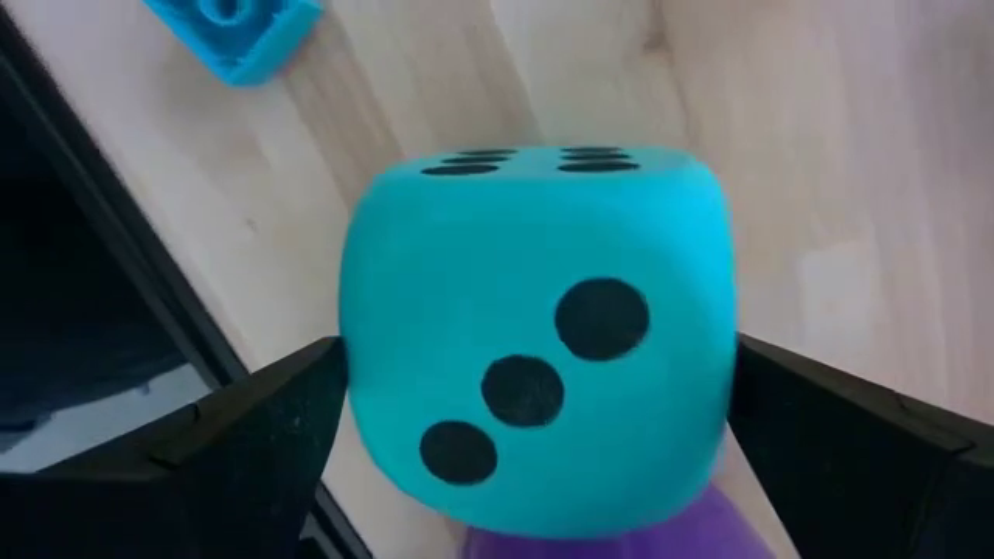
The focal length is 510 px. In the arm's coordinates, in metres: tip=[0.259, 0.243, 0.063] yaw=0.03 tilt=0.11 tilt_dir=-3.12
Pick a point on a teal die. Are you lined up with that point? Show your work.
Teal die: pixel (536, 333)
Where the gripper would land: (544, 361)
Offset right in the picture ≈ -0.002 m
Offset up in the picture ≈ 0.014 m
Picture right, in the arm's axes = (cos(yaw), sin(yaw)) = (cos(0.03), sin(0.03)) = (1.000, 0.030)
Picture up, in the arm's axes = (-sin(yaw), cos(yaw)) = (-0.030, 1.000)
Move = offset right × picture right + offset up × picture up = -0.002 × (1.000, 0.030) + 0.014 × (-0.030, 1.000) = (-0.002, 0.014) m
Target = tip + move = (0.259, 0.243) + (-0.002, 0.014) = (0.257, 0.257) m
Length of the move = √((-0.002)² + 0.014²) = 0.014 m
Lined up (within 0.02 m)? 0.014 < 0.02, so yes
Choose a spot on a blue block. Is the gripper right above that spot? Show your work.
Blue block: pixel (235, 30)
Where the gripper would land: (544, 361)
Offset right in the picture ≈ -0.087 m
Offset up in the picture ≈ 0.070 m
Picture right, in the arm's axes = (cos(yaw), sin(yaw)) = (cos(0.03), sin(0.03)) = (1.000, 0.030)
Picture up, in the arm's axes = (-sin(yaw), cos(yaw)) = (-0.030, 1.000)
Move = offset right × picture right + offset up × picture up = -0.087 × (1.000, 0.030) + 0.070 × (-0.030, 1.000) = (-0.089, 0.067) m
Target = tip + move = (0.259, 0.243) + (-0.089, 0.067) = (0.170, 0.310) m
Length of the move = √((-0.089)² + 0.067²) = 0.111 m
Lined up (within 0.02 m)? 0.111 ≥ 0.02, so no
